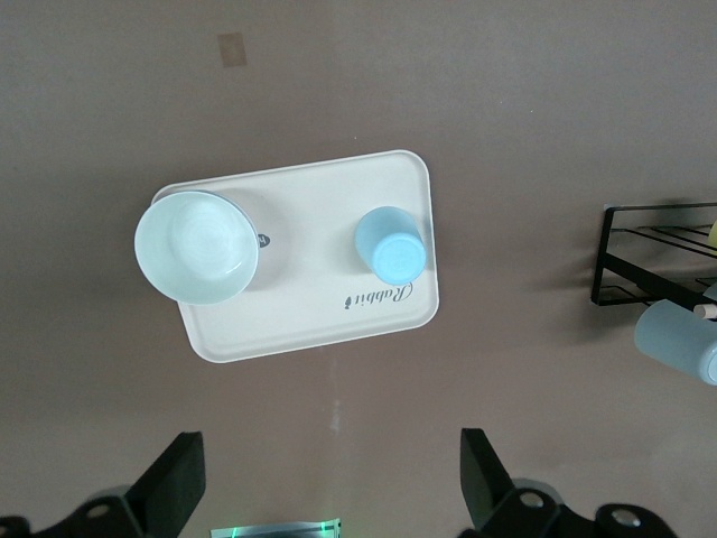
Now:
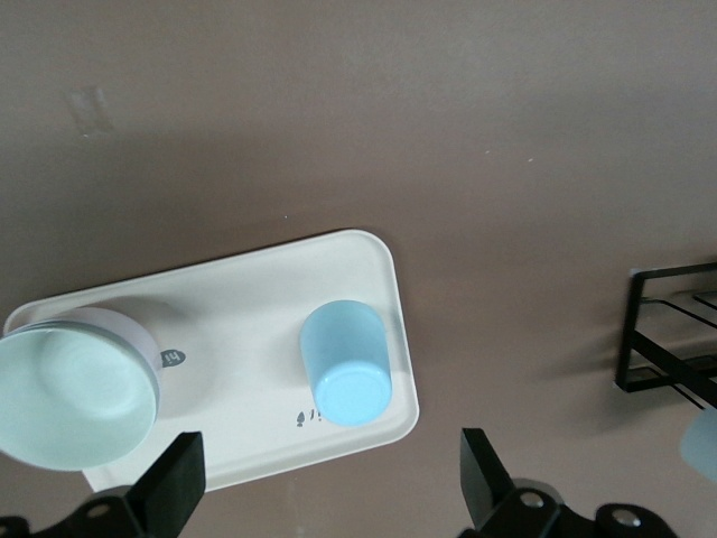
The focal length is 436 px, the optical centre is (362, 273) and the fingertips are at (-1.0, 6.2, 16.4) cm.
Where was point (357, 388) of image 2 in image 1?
[403, 252]
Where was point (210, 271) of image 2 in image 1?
[296, 173]
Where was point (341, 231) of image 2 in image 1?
[392, 150]
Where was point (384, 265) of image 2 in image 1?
[421, 180]
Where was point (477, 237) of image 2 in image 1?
[490, 166]
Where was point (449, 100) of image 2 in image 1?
[476, 61]
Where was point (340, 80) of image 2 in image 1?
[402, 41]
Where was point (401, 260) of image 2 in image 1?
[434, 179]
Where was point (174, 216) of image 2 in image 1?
[277, 130]
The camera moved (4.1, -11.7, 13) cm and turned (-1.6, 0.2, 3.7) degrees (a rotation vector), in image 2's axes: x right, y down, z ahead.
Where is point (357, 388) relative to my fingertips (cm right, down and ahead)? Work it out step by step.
Match in image 1: (403, 252)
Lens distortion: small
With the camera's turn undone = (403, 252) rotated by (1.6, -0.2, -3.7) degrees = (400, 237)
Parallax in y = 237 − 388 = -151 px
Pixels from centre = 237 − 273 = -36 px
Depth = (focal length × move down − pixels from centre × move ahead) / parallax = (436 × (-11.7) − (-36) × 13) / (-151) = (-5101.2 − (-468)) / (-151) = -4633.2 / (-151) = 30.7 cm
Right of the camera = (x − centre x) × depth / focal length = (357 − 362) × 30.7 / 436 = -0.4 cm
Down from the camera = (y − centre y) × depth / focal length = (388 − 273) × 30.7 / 436 = 8.1 cm
Offset = (right, down, depth) − fingertips = (-0.4, 8.1, 30.7) − (-1.0, 6.2, 16.4) = (0.6, 1.9, 14.3) cm
Is that point where the fingertips would close? no
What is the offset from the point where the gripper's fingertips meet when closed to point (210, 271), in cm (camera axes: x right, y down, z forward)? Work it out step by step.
Match in image 1: (296, 173)
Lens distortion: small
With the camera's turn undone = (296, 173) rotated by (1.6, -0.2, -3.7) degrees = (287, 165)
Parallax in y = 165 − 271 = -106 px
Pixels from centre = 165 − 273 = -108 px
Depth = (focal length × move down − pixels from centre × move ahead) / parallax = (436 × (-11.7) − (-108) × 13) / (-106) = (-5101.2 − (-1404)) / (-106) = -3697.2 / (-106) = 34.9 cm
Right of the camera = (x − centre x) × depth / focal length = (210 − 362) × 34.9 / 436 = -12.2 cm
Down from the camera = (y − centre y) × depth / focal length = (271 − 273) × 34.9 / 436 = -0.2 cm
Offset = (right, down, depth) − fingertips = (-12.2, -0.2, 34.9) − (-1.0, 6.2, 16.4) = (-11.2, -6.4, 18.5) cm
Is that point where the fingertips would close? no
